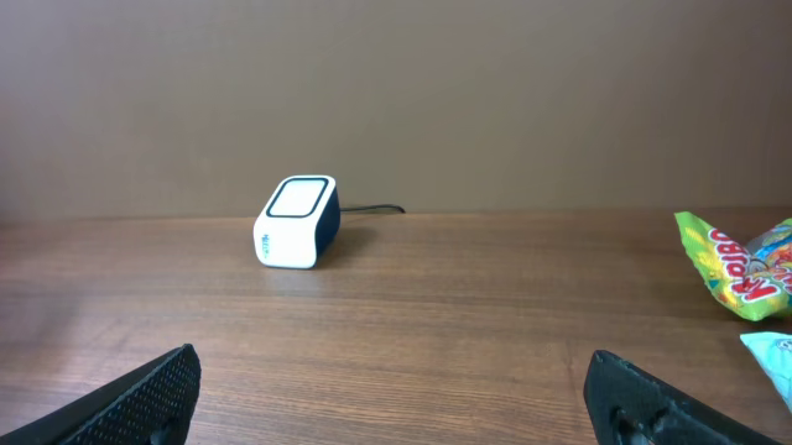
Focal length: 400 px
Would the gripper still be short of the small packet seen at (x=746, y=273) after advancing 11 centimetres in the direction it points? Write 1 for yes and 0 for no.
1
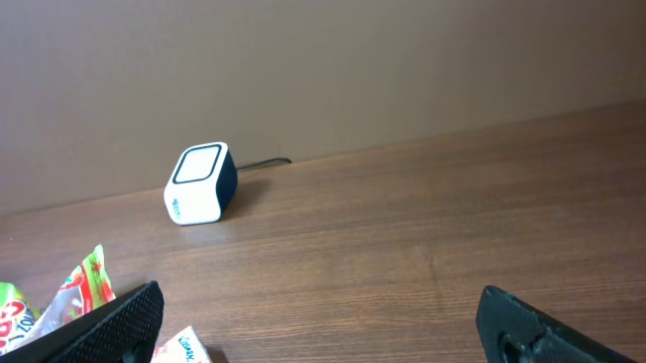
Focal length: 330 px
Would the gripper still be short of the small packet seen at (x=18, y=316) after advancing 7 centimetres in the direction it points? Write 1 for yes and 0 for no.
1
